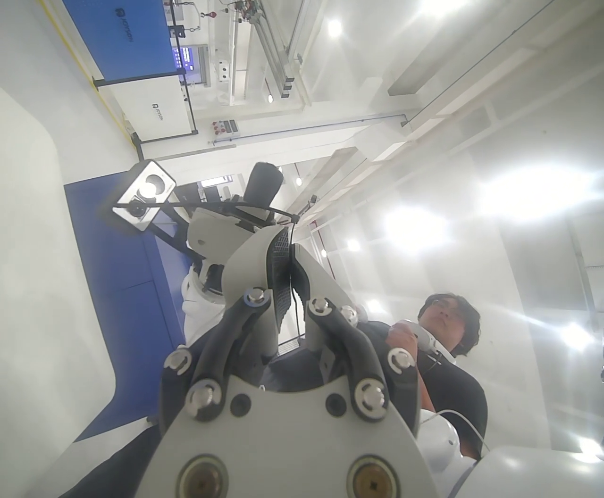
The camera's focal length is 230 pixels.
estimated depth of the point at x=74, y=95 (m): 2.01
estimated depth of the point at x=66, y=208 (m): 0.47
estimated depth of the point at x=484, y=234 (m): 5.35
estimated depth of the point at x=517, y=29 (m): 3.30
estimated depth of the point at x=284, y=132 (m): 4.87
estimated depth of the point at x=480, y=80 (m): 4.11
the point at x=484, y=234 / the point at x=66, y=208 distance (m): 7.13
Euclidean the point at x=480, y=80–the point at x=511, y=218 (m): 3.04
